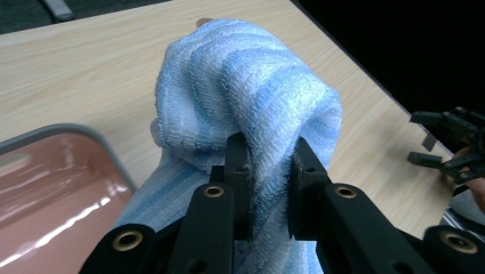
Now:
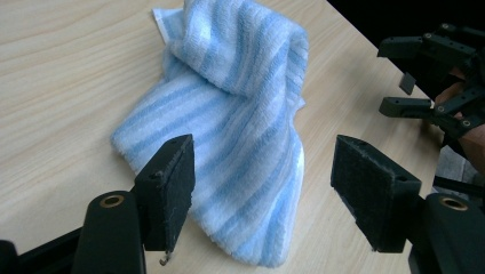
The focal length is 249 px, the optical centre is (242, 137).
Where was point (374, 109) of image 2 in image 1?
[401, 157]
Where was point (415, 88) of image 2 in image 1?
[436, 146]
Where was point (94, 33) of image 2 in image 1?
hidden
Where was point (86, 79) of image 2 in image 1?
hidden
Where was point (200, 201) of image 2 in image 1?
hidden
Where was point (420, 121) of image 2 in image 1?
[439, 170]
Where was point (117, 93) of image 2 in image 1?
hidden
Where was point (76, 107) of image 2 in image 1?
hidden
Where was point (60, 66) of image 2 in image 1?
hidden
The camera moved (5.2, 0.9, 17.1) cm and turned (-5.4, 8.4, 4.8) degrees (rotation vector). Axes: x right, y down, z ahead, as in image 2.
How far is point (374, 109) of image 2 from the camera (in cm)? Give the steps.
Match in image 1: (401, 157)
Lens distortion: small
Without the rotation = (401, 157) rotated by (5.4, -8.4, -4.8) degrees = (354, 122)
Parallax in x = 354 - 374 = -20 px
Pixels from centre = 354 - 242 = 112 px
Depth = (focal length * move right - pixels from centre * move ahead) / parallax = (249 * 5.2 - 112 * 17.1) / (-20) = (1294.8 - 1915.2) / (-20) = -620.4 / (-20) = 31.0 cm
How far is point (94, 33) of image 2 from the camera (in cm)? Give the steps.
Match in image 1: hidden, so can't triangulate
Estimated depth ≈ 20.9 cm
